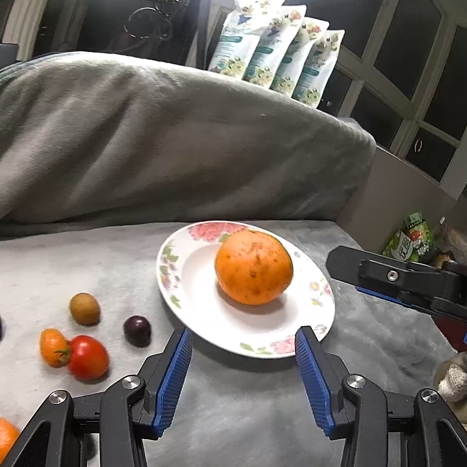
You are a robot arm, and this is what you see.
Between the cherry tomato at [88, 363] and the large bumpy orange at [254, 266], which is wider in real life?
the large bumpy orange
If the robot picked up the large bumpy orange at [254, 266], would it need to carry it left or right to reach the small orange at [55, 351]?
left
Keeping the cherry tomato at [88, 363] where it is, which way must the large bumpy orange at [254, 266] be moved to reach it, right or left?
left
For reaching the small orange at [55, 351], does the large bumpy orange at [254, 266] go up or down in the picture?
down
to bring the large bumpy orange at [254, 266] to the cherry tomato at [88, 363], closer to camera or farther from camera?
closer
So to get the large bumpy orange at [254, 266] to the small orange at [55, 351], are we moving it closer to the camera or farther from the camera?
closer
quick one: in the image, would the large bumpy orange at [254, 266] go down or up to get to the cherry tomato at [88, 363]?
down
